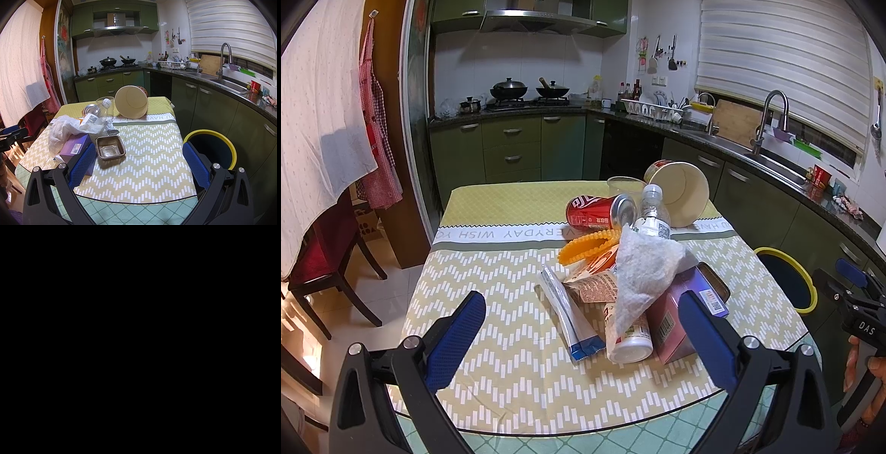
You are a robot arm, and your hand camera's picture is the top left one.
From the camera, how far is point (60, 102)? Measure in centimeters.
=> Roughly 112.6 cm.
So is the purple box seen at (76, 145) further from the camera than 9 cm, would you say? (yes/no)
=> Yes.
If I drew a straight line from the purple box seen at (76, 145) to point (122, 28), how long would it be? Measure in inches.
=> Roughly 81.1 in.
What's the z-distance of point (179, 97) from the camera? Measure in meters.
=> Roughly 1.089 m.
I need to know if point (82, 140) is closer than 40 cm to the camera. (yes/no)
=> Yes.
